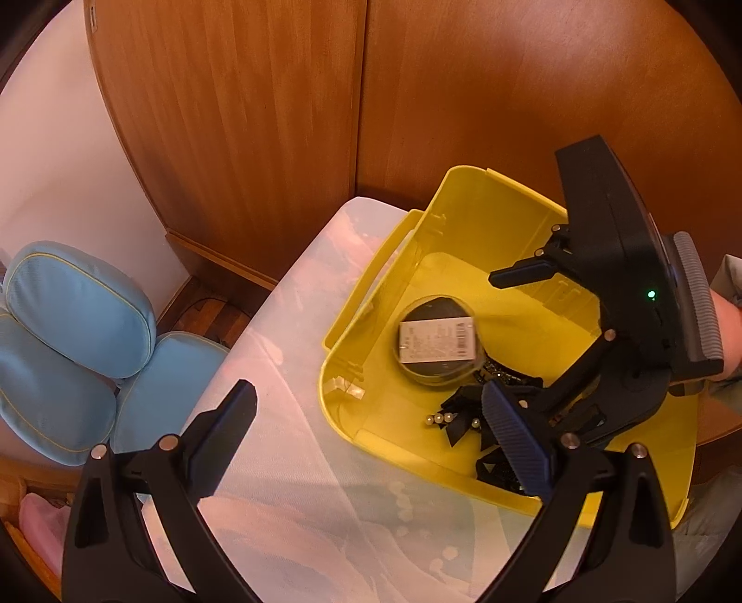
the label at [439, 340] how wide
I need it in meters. 0.035 meters.
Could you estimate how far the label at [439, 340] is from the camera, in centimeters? 22.6 centimeters.
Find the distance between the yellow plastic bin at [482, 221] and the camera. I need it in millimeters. 253 millimeters.
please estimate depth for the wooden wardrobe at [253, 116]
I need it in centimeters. 31.3 centimeters.
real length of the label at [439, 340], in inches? 2.4 inches.
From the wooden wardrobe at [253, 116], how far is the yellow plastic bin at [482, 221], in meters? 0.334 meters.
